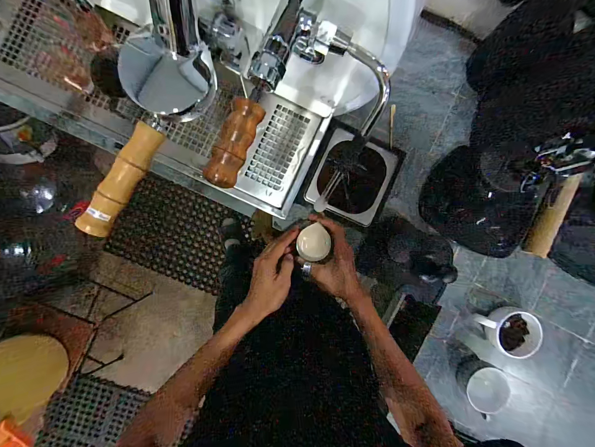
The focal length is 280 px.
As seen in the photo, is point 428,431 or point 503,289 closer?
point 428,431

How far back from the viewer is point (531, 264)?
615mm

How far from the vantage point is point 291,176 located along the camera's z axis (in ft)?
1.49

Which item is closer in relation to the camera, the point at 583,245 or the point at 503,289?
the point at 503,289

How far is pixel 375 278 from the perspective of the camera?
0.65m

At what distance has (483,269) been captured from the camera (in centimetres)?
63.0

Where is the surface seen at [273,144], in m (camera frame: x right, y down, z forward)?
(-0.039, -0.129, 0.458)

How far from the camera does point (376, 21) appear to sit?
24.7 cm

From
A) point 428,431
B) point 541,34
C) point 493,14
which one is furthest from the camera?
point 493,14

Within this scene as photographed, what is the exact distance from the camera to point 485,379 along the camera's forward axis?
23.68 inches

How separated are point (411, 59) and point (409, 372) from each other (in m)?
0.64

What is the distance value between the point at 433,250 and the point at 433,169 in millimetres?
183

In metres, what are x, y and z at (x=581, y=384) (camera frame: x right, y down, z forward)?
(0.665, 0.375, 0.655)

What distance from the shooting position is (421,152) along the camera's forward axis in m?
0.61

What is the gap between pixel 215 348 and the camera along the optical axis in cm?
47.7

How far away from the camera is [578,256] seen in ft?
2.36

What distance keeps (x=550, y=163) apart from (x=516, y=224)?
14.8 centimetres

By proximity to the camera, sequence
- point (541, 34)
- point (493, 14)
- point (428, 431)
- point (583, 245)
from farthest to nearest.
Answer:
point (583, 245) → point (493, 14) → point (541, 34) → point (428, 431)

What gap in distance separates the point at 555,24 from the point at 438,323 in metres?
0.61

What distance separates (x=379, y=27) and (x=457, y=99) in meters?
0.47

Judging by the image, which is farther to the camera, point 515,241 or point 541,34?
point 515,241

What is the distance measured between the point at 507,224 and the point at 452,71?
0.35 meters

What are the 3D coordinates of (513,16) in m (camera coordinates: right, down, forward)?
(0.418, -0.400, 0.542)
